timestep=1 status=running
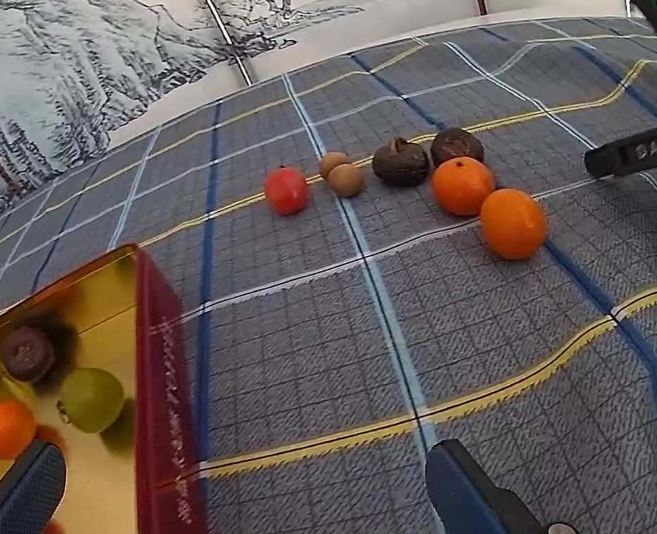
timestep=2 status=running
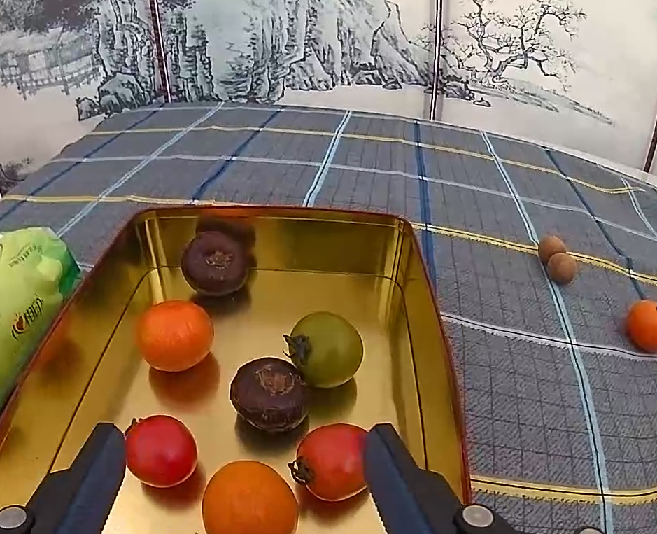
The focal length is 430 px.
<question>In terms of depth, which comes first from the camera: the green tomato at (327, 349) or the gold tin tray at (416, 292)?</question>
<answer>In the comparison between the green tomato at (327, 349) and the gold tin tray at (416, 292), the closer to the camera is the green tomato.</answer>
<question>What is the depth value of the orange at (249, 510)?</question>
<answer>In camera coordinates, the orange at (249, 510) has a depth of 12.8 cm.</answer>
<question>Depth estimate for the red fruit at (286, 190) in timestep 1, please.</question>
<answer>The camera sees the red fruit at (286, 190) in timestep 1 at a depth of 29.5 cm.</answer>
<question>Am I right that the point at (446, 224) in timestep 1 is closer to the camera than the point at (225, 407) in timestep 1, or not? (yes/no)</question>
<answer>No.</answer>
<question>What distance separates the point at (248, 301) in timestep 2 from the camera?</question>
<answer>From the lens, the point at (248, 301) in timestep 2 is about 26.2 cm away.</answer>
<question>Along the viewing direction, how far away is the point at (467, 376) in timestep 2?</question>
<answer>The estimated depth of the point at (467, 376) in timestep 2 from the camera is 22.5 cm.</answer>
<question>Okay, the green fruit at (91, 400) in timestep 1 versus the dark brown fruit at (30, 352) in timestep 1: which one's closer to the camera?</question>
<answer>The nearer to the camera, of the green fruit at (91, 400) in timestep 1 and the dark brown fruit at (30, 352) in timestep 1, is the green fruit.</answer>
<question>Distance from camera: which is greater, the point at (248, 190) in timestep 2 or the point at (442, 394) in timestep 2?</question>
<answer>Looking at the point at (248, 190) in timestep 2 and the point at (442, 394) in timestep 2, the one further back is the point at (248, 190) in timestep 2.</answer>
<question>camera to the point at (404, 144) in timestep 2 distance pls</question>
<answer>The range from the camera to the point at (404, 144) in timestep 2 is 51.7 cm.</answer>
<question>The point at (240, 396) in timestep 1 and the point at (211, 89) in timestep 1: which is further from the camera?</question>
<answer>Of the point at (240, 396) in timestep 1 and the point at (211, 89) in timestep 1, the camera is farther from the point at (211, 89) in timestep 1.</answer>
